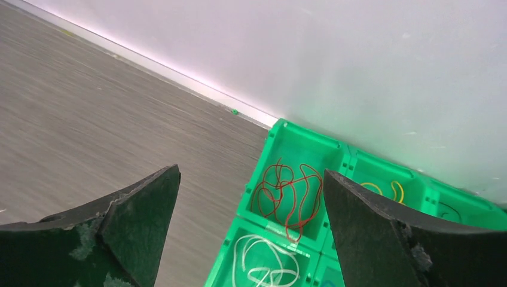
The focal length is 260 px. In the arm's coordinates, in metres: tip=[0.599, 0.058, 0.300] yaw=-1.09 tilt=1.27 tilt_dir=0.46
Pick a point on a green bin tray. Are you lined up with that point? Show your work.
Green bin tray: pixel (254, 251)
Going straight down, the gripper lands at: (244, 217)
Error right in the image ≈ 0.017 m
Error up in the image ≈ -0.043 m
Image right, in the arm's axes = (cos(yaw), sin(yaw)) = (cos(-1.09), sin(-1.09)) = (0.462, -0.887)
Image up, in the arm's axes = (-sin(yaw), cos(yaw)) = (0.887, 0.462)
Move = error right * image right + error up * image up = 0.017 * (0.462, -0.887) + (-0.043) * (0.887, 0.462) = (-0.030, -0.035) m
New position = tip + move = (0.599, 0.058) + (-0.030, -0.035) = (0.569, 0.023) m
Length of the move = sqrt((-0.030)^2 + (-0.035)^2) = 0.046 m
Lined up (within 0.02 m)? 0.046 >= 0.02, so no
